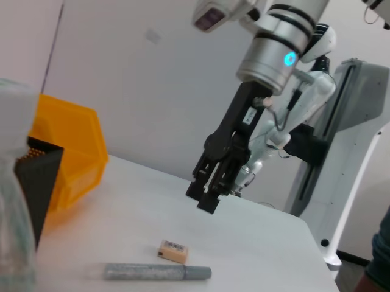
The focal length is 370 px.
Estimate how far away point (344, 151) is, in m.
1.87
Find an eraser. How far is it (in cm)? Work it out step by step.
Location: (174, 251)
Edge pixels: (159, 247), (186, 256)
Size in the image = √((186 − 159)² + (256 − 247)²) = 28 px
True size ≈ 3.2 cm
Distance = focal length × true size ÷ size in the image = 370 × 3.2 ÷ 28 = 42.3 cm
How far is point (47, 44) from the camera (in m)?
0.76
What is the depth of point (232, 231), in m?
0.56
